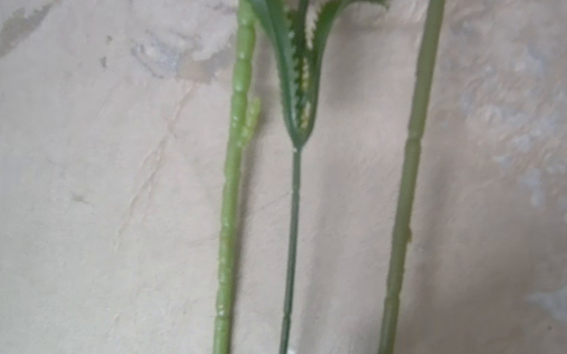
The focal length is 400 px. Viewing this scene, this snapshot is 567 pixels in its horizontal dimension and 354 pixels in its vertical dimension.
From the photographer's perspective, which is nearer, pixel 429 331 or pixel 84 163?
pixel 429 331

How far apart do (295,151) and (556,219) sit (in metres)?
0.078

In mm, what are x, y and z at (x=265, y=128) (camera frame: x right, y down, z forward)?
(-5, -14, 138)

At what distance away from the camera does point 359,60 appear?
0.127 meters

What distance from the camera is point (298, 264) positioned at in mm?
126

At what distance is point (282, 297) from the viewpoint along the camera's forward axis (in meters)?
0.127

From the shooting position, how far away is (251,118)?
0.461 feet

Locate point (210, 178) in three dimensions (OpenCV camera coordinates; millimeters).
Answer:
(-24, 1, 144)

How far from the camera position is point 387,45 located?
125 millimetres

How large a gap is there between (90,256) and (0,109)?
79 millimetres

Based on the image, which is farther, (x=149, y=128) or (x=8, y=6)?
(x=8, y=6)

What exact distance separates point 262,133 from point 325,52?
0.032 meters

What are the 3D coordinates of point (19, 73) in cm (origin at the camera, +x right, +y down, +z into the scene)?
(-11.0, -3.9, 19.1)

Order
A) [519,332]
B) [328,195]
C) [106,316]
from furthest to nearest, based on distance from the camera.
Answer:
[106,316] > [328,195] > [519,332]

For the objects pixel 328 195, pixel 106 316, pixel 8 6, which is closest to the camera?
pixel 328 195

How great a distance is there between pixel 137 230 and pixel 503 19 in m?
0.138

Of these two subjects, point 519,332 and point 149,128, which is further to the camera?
point 149,128

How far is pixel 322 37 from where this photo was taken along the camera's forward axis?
0.404 ft

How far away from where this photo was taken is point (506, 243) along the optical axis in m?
0.101

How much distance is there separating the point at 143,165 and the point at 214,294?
5.3 cm

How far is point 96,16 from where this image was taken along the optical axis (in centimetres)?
17.7

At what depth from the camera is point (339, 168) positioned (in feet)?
0.410

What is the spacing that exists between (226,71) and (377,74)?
0.176 ft
